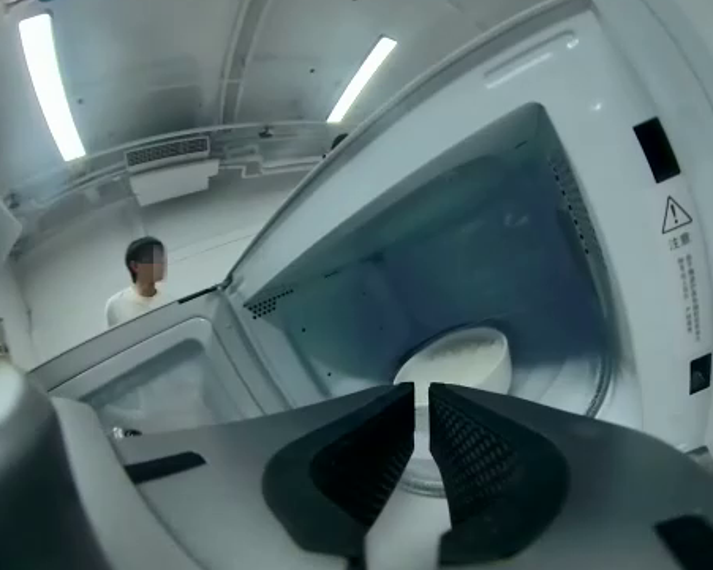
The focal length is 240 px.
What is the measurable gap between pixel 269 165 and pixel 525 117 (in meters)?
3.629

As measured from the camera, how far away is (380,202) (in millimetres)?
115

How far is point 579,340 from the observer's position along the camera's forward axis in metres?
0.152

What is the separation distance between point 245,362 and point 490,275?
0.334 m

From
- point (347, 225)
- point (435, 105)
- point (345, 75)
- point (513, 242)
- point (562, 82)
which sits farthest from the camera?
point (345, 75)

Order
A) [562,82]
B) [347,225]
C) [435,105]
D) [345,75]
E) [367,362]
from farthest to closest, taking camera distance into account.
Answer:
[345,75]
[367,362]
[347,225]
[435,105]
[562,82]

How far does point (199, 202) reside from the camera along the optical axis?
284.5 cm

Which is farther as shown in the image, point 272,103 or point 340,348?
point 272,103

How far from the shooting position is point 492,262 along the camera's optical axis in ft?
1.015

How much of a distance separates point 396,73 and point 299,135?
1.807 meters

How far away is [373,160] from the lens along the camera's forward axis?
4.06 inches

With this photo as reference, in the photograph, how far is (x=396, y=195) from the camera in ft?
0.364

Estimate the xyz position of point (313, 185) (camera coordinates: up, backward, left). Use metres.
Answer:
(0.055, -0.131, 0.026)

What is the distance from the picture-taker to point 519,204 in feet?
0.840

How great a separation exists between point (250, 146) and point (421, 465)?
12.014 ft

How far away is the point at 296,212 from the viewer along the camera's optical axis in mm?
147

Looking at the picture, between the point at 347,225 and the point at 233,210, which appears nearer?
the point at 347,225

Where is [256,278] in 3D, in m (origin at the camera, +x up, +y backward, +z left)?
(0.005, -0.205, 0.085)

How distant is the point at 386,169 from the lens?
101 mm

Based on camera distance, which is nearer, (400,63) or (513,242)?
(513,242)

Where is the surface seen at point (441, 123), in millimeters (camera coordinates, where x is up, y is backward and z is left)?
(65, -79, -31)

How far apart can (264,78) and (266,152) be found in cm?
97.9

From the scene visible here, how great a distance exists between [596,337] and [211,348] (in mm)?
354
